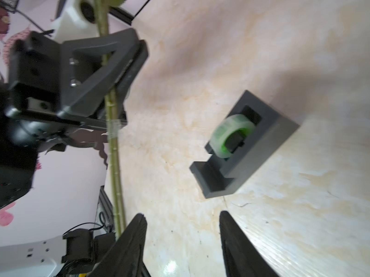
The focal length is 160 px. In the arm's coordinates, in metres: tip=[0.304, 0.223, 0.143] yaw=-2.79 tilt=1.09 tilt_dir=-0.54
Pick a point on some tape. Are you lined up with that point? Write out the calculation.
Tape: pixel (232, 136)
Where the gripper would land if lowered vertically: (272, 205)
Offset right in the image ~ -0.002 m
Offset up in the image ~ 0.064 m
Image right, in the arm's axes = (cos(yaw), sin(yaw)) = (cos(-2.79), sin(-2.79)) = (-0.939, -0.344)
Image up, in the arm's axes = (-sin(yaw), cos(yaw)) = (0.344, -0.939)
Move = offset right * image right + offset up * image up = -0.002 * (-0.939, -0.344) + 0.064 * (0.344, -0.939) = (0.024, -0.059) m
Target = tip + move = (0.304, 0.223) + (0.024, -0.059) = (0.328, 0.164) m
Length of the move = sqrt(0.024**2 + (-0.059)**2) = 0.064 m
Lined up (within 0.02 m)? 0.064 >= 0.02, so no
